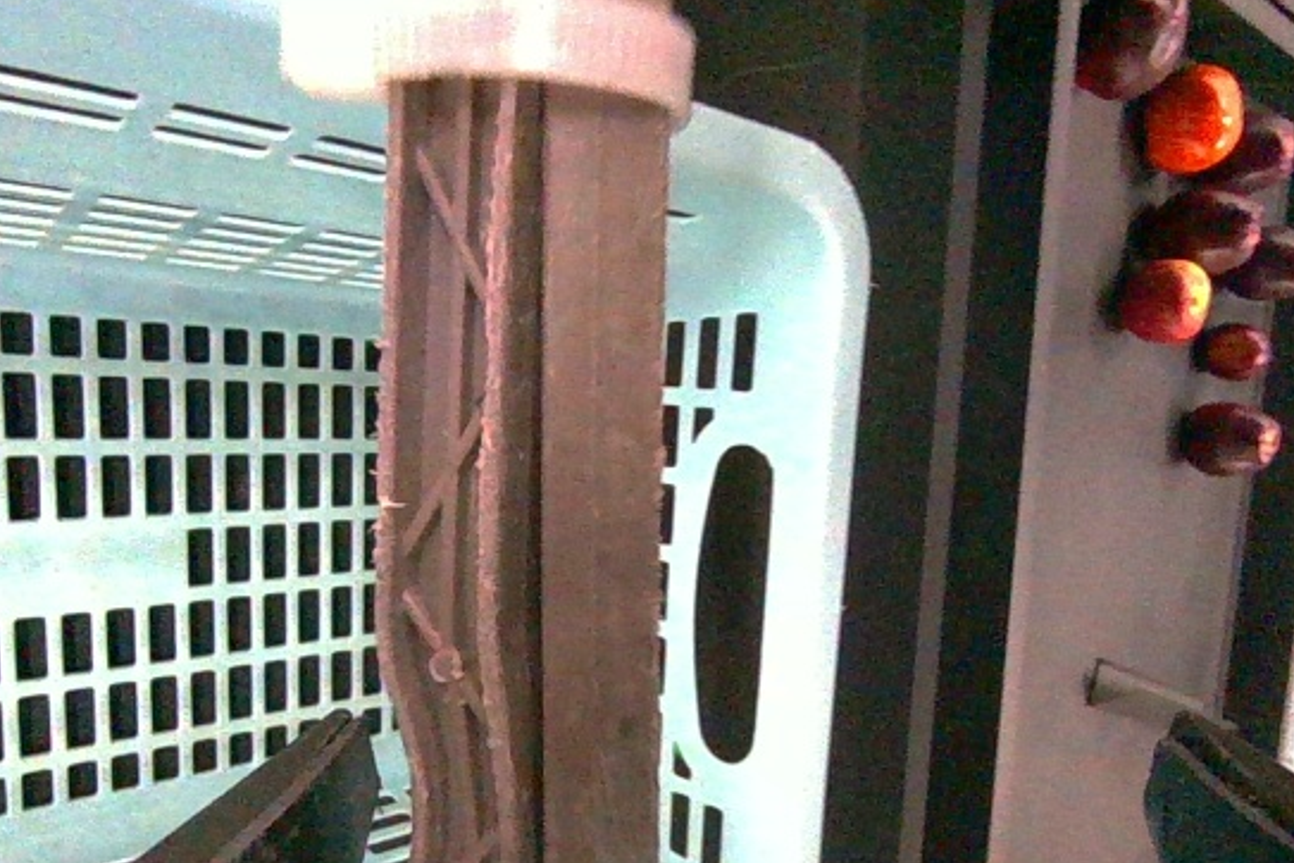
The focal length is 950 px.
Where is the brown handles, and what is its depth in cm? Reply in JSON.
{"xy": [530, 578], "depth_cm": 9.3}
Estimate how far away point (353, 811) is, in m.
0.10
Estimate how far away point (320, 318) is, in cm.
36.4
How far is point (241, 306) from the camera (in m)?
0.34
